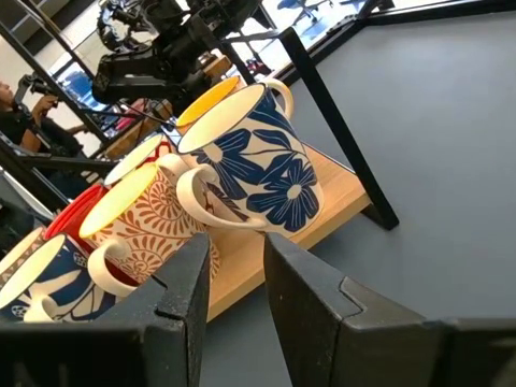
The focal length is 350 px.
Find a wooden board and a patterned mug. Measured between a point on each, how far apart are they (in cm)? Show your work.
Wooden board: pixel (240, 277), depth ≈ 28.3 cm
Patterned mug: pixel (240, 145), depth ≈ 23.7 cm
Difference across the image ≈ 10.0 cm
Depth difference = 28.3 - 23.7 = 4.6 cm
Total distance = √(difference across the image² + depth difference²) = √(10.0² + 4.6²) = 11.0 cm
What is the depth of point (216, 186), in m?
0.26
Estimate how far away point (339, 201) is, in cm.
27.9
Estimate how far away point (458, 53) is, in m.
0.41
